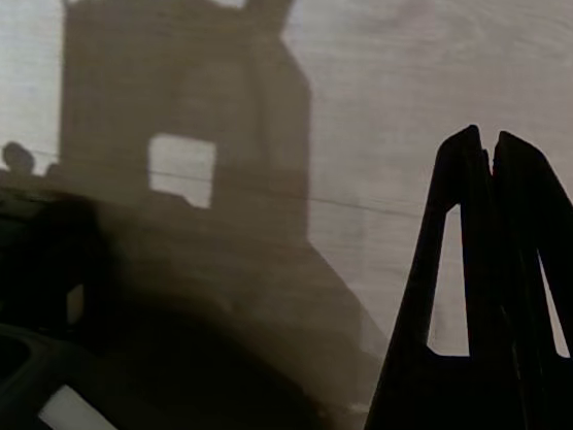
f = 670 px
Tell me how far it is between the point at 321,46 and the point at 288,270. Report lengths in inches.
That's roughly 7.3 in.
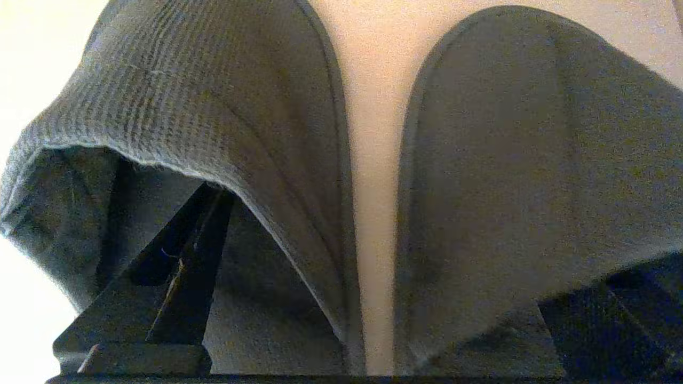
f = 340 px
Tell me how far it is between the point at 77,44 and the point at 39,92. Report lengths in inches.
That's roughly 1.1 in.
